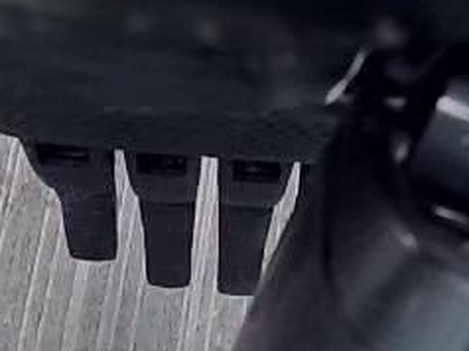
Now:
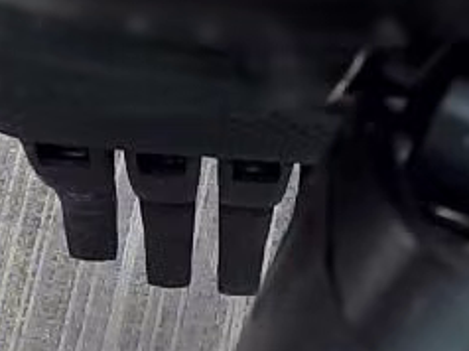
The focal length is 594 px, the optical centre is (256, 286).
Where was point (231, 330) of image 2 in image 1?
[190, 312]
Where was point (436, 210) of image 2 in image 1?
on the gripper
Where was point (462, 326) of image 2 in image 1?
on the gripper
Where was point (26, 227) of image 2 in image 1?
out of view
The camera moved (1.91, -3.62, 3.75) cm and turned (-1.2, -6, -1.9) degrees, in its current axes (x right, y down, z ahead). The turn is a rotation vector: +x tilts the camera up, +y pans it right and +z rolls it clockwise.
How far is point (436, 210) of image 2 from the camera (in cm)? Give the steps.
In image 1: it moves with the camera, so can't triangulate
Depth by eye ≈ 5.5 cm
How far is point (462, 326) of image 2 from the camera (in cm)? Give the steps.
In image 1: it moves with the camera, so can't triangulate
Depth by eye ≈ 5.3 cm
